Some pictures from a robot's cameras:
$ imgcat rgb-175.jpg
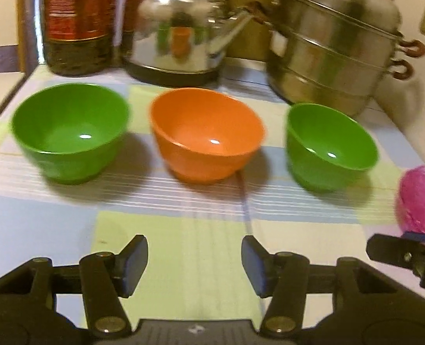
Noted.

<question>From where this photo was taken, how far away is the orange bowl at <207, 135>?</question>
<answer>about 43.3 centimeters</answer>
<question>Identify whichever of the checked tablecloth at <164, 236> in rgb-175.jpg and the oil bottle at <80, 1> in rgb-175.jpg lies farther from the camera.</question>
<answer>the oil bottle</answer>
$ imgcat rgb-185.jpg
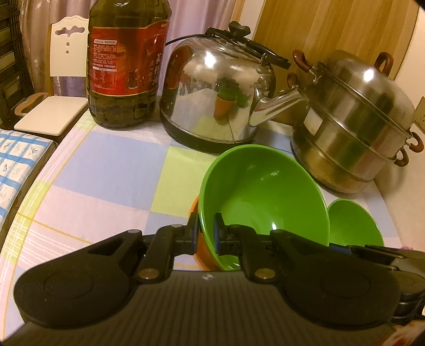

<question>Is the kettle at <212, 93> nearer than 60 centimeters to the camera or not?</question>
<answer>yes</answer>
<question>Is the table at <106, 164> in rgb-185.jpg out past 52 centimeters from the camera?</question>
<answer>no</answer>
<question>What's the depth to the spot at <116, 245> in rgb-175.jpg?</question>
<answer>about 29.7 centimeters</answer>
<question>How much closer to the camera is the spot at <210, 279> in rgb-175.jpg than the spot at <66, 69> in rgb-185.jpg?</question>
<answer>62.3 centimeters</answer>
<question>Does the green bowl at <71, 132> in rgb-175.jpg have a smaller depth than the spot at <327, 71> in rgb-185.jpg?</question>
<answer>no</answer>
